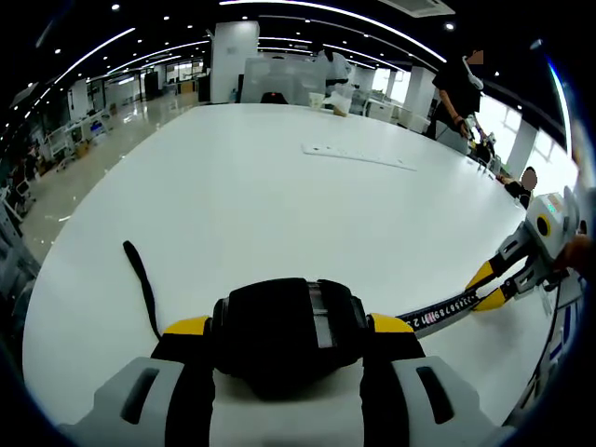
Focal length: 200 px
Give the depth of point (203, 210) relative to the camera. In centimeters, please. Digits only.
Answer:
23.7
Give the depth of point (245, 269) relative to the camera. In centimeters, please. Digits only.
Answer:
18.5
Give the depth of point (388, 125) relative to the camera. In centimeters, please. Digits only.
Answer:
88.2
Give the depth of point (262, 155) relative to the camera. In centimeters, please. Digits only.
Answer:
36.4
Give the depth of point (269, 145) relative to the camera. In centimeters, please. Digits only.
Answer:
40.6
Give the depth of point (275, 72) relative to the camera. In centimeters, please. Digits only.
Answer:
82.9
